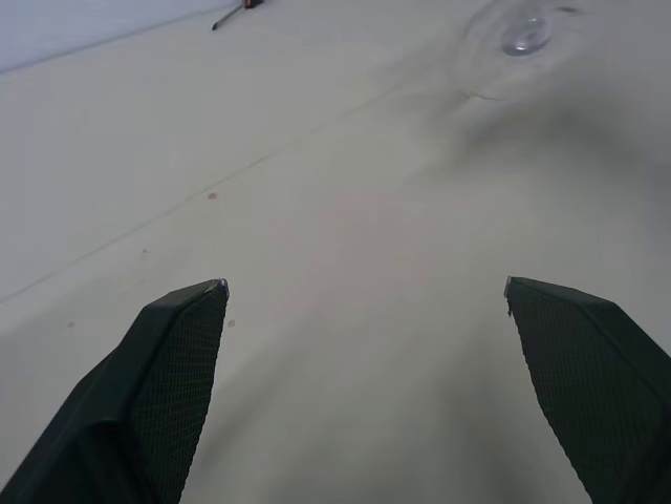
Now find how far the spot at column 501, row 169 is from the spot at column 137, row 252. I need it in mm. 219 millimetres
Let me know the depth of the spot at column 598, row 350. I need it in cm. 6.9 centimetres
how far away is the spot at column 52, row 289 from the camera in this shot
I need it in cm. 21.2 centimetres
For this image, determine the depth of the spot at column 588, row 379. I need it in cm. 7.1 centimetres
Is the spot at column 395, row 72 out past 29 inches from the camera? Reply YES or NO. NO
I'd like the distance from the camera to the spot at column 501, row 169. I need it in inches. 9.9 inches
